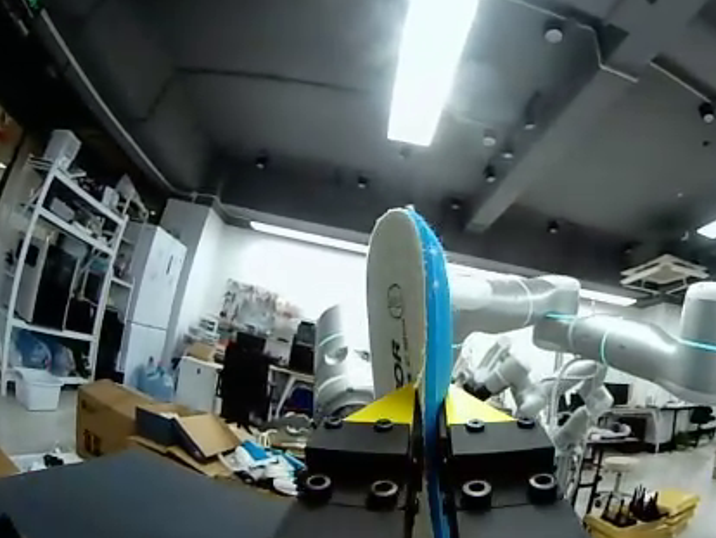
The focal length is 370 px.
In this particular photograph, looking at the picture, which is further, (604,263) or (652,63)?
(604,263)

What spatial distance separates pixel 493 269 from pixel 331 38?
353.5 cm

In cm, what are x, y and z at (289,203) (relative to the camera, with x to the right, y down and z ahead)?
(-93.9, -86.9, 483.9)

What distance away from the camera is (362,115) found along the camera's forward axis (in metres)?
3.494

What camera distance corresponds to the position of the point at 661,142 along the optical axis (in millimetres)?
2415

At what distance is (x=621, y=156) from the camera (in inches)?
112.18

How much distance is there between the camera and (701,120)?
1931 mm

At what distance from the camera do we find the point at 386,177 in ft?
14.918

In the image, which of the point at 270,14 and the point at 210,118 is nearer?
the point at 270,14

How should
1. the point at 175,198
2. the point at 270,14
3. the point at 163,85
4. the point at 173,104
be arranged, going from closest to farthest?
the point at 270,14 < the point at 163,85 < the point at 173,104 < the point at 175,198

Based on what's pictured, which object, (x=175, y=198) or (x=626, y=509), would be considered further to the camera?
(x=175, y=198)

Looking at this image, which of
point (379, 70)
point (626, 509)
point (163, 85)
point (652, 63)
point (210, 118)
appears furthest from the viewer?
point (210, 118)

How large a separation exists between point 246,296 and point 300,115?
2617mm

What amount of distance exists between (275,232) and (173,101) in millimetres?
2411

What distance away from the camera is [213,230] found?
4.943m

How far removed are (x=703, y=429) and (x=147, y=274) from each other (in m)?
8.291

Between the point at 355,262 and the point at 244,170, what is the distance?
209.3 cm

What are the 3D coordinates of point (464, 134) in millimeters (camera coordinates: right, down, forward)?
(1020, -1346, 3343)

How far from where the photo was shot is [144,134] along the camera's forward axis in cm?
350.0

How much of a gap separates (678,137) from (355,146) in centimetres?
347.1

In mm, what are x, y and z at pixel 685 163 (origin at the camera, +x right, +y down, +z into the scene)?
(3267, -1079, 2484)

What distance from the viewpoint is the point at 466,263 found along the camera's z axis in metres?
4.805

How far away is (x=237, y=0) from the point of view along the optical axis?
2.322 metres
